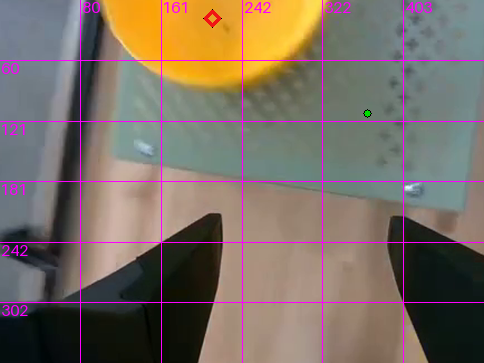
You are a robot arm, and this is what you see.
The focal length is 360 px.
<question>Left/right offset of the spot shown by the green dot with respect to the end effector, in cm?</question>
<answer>From here, 4.5 cm to the right.</answer>
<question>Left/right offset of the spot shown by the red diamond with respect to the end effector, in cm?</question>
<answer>Close to 4.9 cm to the left.</answer>
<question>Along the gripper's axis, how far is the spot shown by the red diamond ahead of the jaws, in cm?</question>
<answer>Close to 13.1 cm.</answer>
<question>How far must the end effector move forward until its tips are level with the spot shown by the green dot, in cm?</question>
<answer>Approximately 13.1 cm.</answer>
